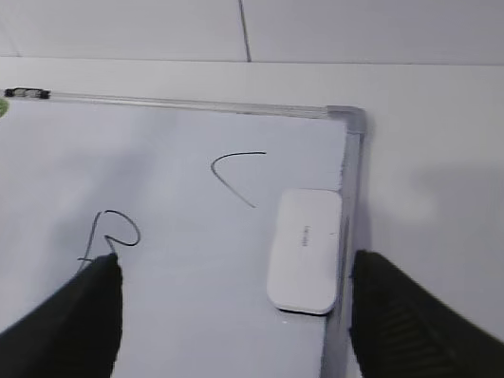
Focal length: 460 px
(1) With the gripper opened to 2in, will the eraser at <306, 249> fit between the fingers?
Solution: no
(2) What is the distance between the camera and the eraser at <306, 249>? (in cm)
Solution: 43.1cm
